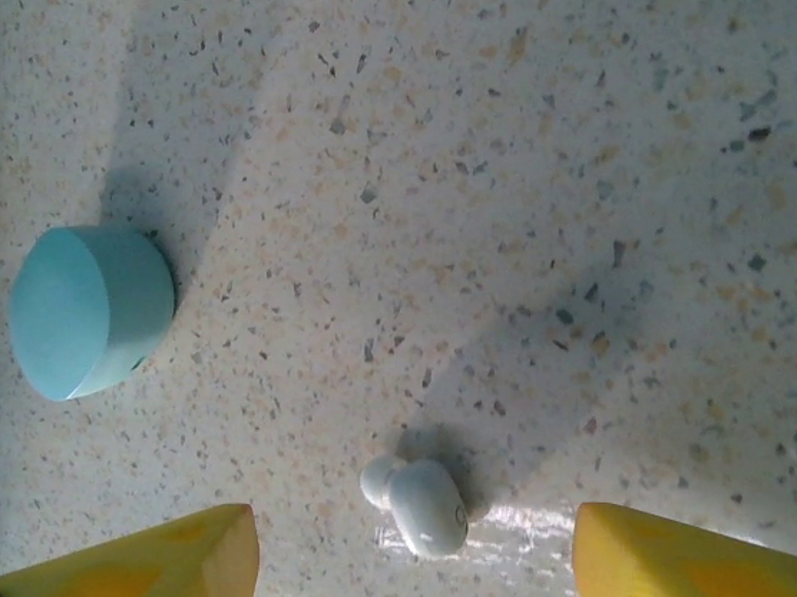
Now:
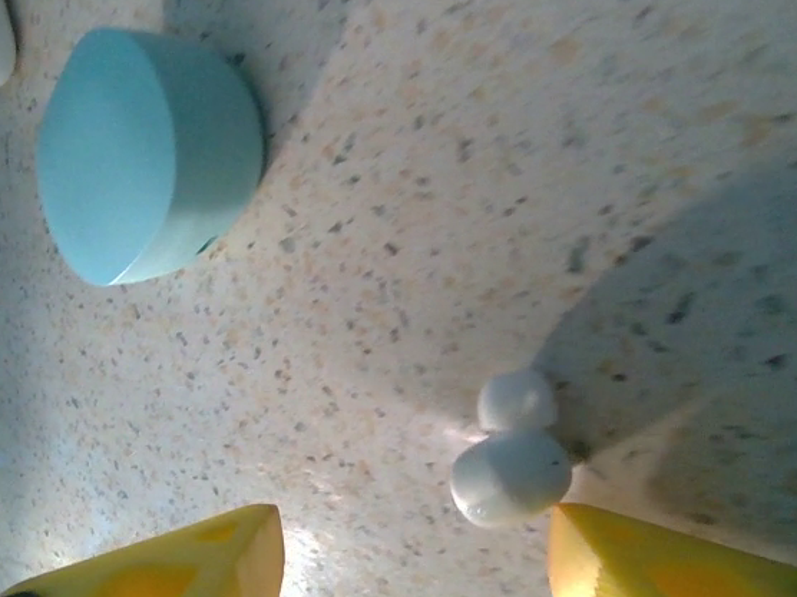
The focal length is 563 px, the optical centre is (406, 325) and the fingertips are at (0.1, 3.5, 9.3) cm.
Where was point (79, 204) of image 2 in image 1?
[42, 343]
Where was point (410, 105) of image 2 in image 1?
[263, 262]
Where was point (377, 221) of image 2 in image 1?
[252, 337]
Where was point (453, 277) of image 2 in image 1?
[303, 370]
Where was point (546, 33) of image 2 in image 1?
[330, 221]
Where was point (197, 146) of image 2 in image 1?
[125, 297]
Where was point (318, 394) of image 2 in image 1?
[228, 465]
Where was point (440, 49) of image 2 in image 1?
[275, 229]
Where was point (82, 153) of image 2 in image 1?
[43, 309]
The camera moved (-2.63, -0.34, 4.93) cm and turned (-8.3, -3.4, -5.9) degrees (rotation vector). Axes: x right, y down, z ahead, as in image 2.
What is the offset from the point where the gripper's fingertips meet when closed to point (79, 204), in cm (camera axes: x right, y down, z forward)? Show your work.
Match in image 1: (42, 343)
Lens distortion: small, but the shift is too small to rely on once the turn is undone
Depth ≈ 11.6 cm
Right of the camera = (x - centre x) × depth / focal length = (79 - 406) × 11.6 / 563 = -6.7 cm
Down from the camera = (y - centre y) × depth / focal length = (204 - 325) × 11.6 / 563 = -2.5 cm
From the fingertips = (right, down, depth) - fingertips = (-6.7, -2.5, 11.6) - (0.1, 3.5, 9.3) = (-6.8, -6.0, 2.3) cm
If I closed now, would that point be between the fingertips? no
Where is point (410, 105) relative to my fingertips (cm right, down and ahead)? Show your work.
Match in image 1: (263, 262)
Lens distortion: small
Without the rotation = (263, 262) rotated by (8.3, 3.4, 5.9) degrees = (306, 166)
Shift in x = 306 - 410 = -104 px
Pixels from centre = 306 - 406 = -100 px
Depth = (focal length × move right - pixels from centre × move ahead) / shift = (563 × (-2.63) - (-100) × 4.93) / (-104) = (-1480.69 - (-493)) / (-104) = -987.69 / (-104) = 9.5 cm
Right of the camera = (x - centre x) × depth / focal length = (410 - 406) × 9.5 / 563 = 0.1 cm
Down from the camera = (y - centre y) × depth / focal length = (105 - 325) × 9.5 / 563 = -3.7 cm
From the fingertips = (right, down, depth) - fingertips = (0.1, -3.7, 9.5) - (0.1, 3.5, 9.3) = (0.0, -7.2, 0.2) cm
If I closed now, would that point be between the fingertips? no
